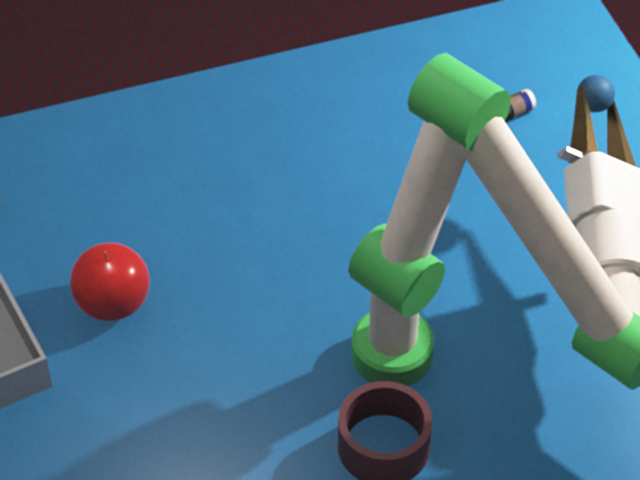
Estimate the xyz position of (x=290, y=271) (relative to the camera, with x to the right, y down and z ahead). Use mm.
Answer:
(-32, 34, 1794)

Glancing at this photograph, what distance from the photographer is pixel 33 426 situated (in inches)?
65.56

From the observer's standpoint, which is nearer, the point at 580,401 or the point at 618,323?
the point at 618,323

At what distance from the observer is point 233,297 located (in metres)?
1.771

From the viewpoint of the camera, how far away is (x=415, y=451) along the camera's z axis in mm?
1590

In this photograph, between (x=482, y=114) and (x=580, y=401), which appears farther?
(x=580, y=401)

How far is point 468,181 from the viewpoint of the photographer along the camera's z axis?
73.96 inches

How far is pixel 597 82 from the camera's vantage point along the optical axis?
5.668 ft

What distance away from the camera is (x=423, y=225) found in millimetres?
1557

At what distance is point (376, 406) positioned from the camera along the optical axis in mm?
1661

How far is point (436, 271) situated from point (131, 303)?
0.328 meters

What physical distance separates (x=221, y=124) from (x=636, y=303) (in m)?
0.572

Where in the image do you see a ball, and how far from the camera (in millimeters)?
[598,92], 1725 millimeters

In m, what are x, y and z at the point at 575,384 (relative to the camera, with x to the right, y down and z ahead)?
(0.260, 0.147, 1.698)

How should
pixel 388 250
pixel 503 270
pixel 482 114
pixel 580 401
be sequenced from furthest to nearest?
pixel 503 270 → pixel 580 401 → pixel 388 250 → pixel 482 114

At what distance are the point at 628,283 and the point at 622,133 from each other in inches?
7.66

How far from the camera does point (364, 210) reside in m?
1.851

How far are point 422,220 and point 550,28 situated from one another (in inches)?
22.67
